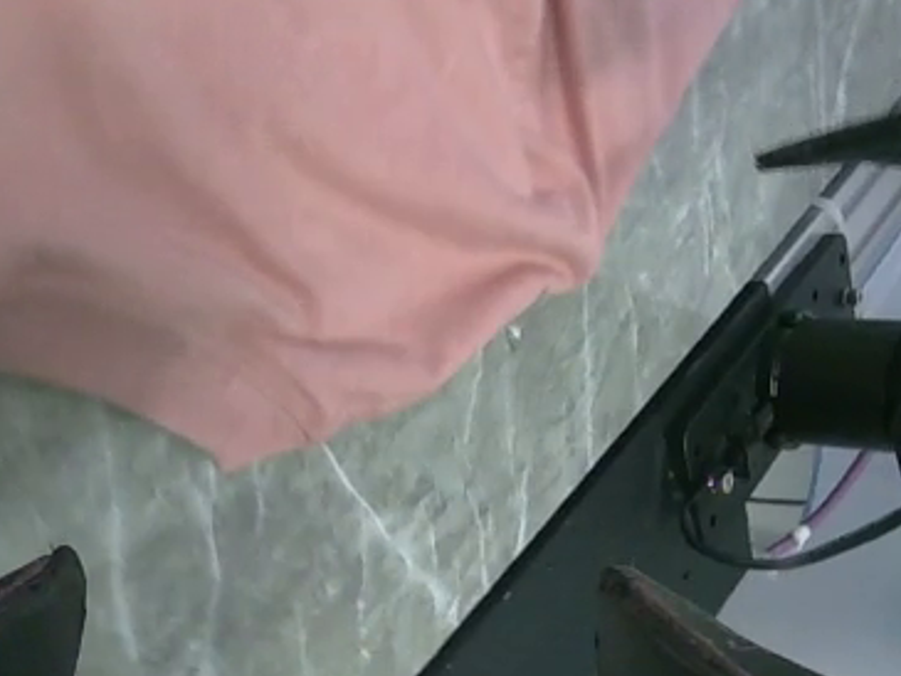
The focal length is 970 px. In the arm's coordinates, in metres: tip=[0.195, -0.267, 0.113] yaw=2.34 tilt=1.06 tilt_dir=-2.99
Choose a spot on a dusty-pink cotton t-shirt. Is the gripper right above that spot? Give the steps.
Dusty-pink cotton t-shirt: at (215, 151)
Going straight down, the gripper lands at: (35, 515)
Offset right in the picture ≈ 0.042 m
Offset up in the picture ≈ 0.087 m
Picture right, in the arm's axes = (cos(yaw), sin(yaw)) = (cos(2.34), sin(2.34)) = (-0.696, 0.718)
Picture up, in the arm's axes = (-sin(yaw), cos(yaw)) = (-0.718, -0.696)
Move = offset right × picture right + offset up × picture up = 0.042 × (-0.696, 0.718) + 0.087 × (-0.718, -0.696) = (-0.092, -0.030) m
New position = tip + move = (0.195, -0.267) + (-0.092, -0.030) = (0.103, -0.297) m
Length of the move = √((-0.092)² + (-0.030)²) = 0.097 m
Lined up (within 0.02 m)? 0.097 ≥ 0.02, so no
